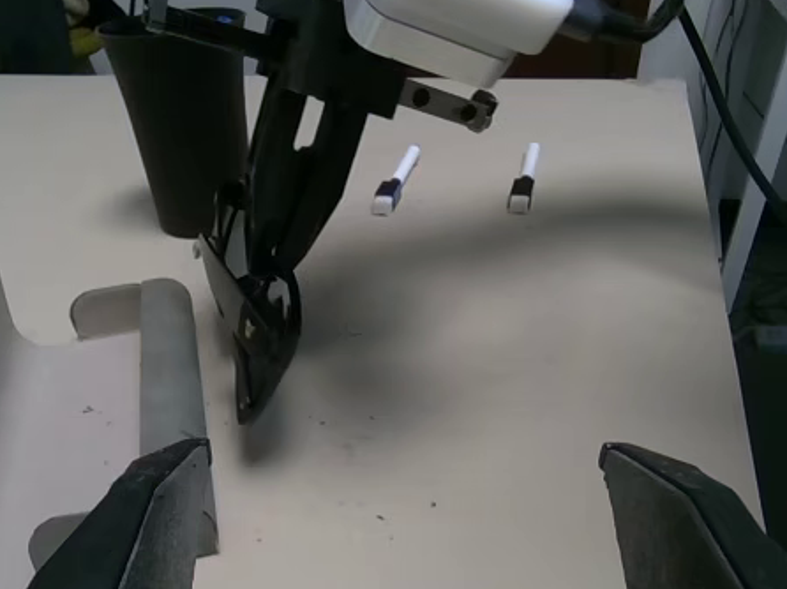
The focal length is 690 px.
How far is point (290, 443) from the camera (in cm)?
26.2
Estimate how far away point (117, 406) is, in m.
0.286
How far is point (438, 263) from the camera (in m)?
0.369
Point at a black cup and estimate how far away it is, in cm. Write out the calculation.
Position in the image: (182, 87)
Edges: (135, 134), (244, 100)
Size in pixels = sqrt((244 - 135)^2 + (134 - 100)^2) = 114 px
Real size: about 6.4 cm
Depth = focal length * real size / size in pixels = 690 * 6.4 / 114 = 38.7 cm
